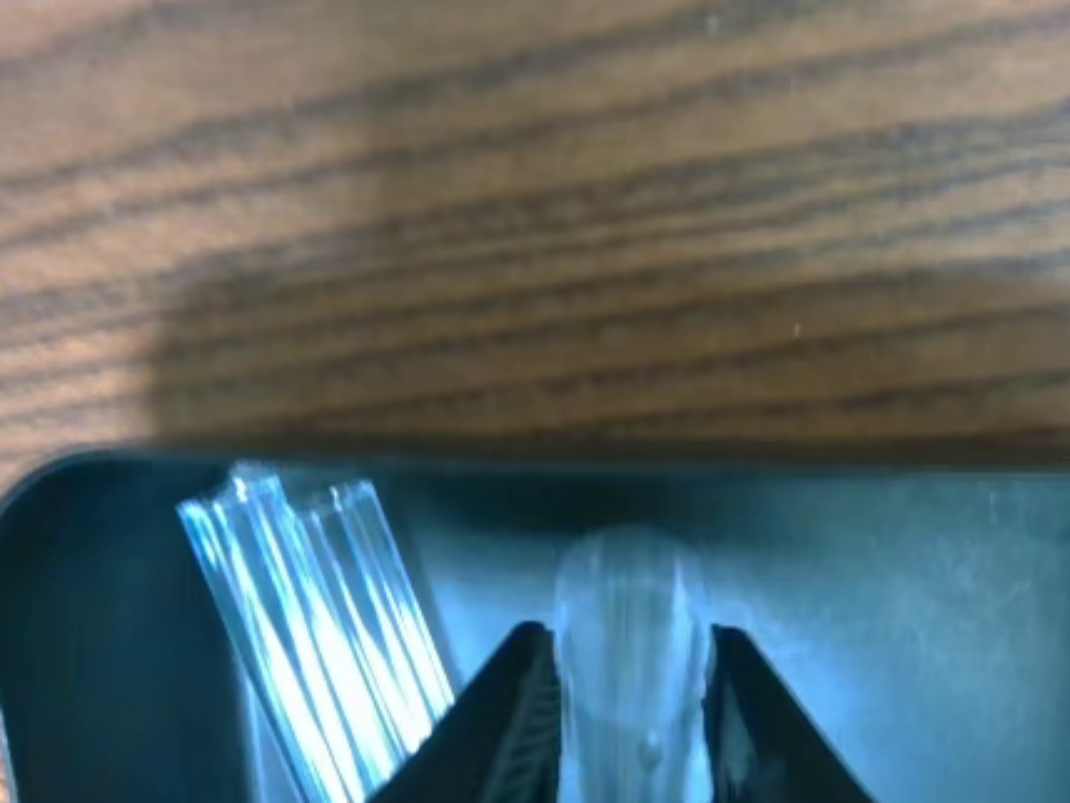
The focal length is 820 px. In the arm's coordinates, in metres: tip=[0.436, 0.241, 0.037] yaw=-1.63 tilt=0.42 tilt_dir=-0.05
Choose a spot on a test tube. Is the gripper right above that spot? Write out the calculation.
Test tube: at (632, 597)
Going straight down, the gripper lands at: (656, 534)
Gap right in the picture ~ -0.004 m
Gap up in the picture ~ -0.011 m
Picture right, in the arm's axes = (cos(yaw), sin(yaw)) = (cos(-1.63), sin(-1.63)) = (-0.059, -0.998)
Picture up, in the arm's axes = (-sin(yaw), cos(yaw)) = (0.998, -0.059)
Move = gap right * picture right + gap up * picture up = -0.004 * (-0.059, -0.998) + (-0.011) * (0.998, -0.059) = (-0.011, 0.005) m
Goal = tip + move = (0.436, 0.241) + (-0.011, 0.005) = (0.425, 0.246) m
Length of the move = sqrt((-0.011)**2 + 0.005**2) = 0.012 m
Lined up (within 0.02 m)? 0.012 < 0.02, so yes
